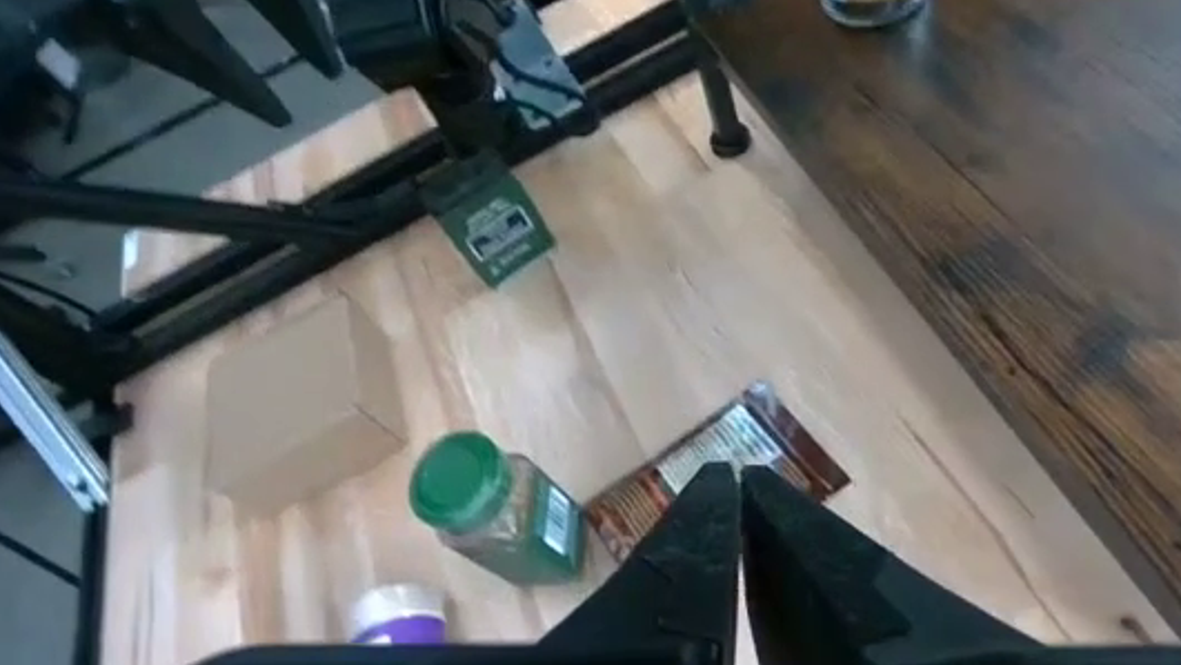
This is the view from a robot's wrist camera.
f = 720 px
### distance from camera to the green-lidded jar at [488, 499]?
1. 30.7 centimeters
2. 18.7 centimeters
1. 30.7 centimeters

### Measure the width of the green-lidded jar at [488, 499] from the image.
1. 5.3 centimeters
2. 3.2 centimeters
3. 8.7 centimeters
1. 5.3 centimeters

